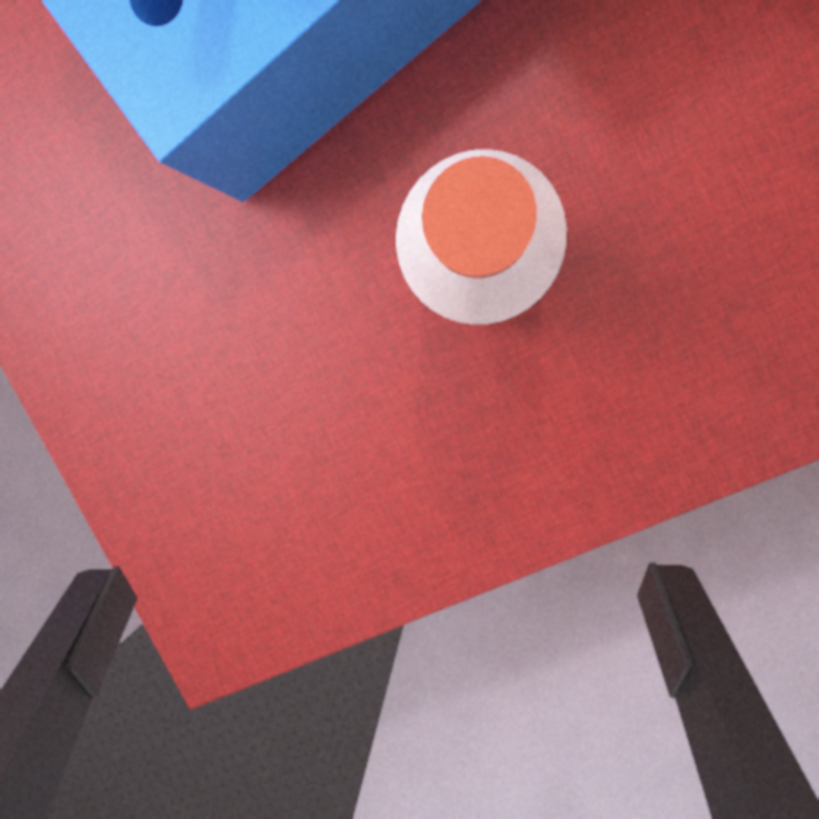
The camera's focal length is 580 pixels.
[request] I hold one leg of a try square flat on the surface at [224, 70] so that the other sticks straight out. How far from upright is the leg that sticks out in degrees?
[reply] 0°
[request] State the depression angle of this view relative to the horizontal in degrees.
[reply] 79°
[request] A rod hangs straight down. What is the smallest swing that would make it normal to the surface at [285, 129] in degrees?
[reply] 90°
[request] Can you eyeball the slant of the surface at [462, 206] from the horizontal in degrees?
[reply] 0°
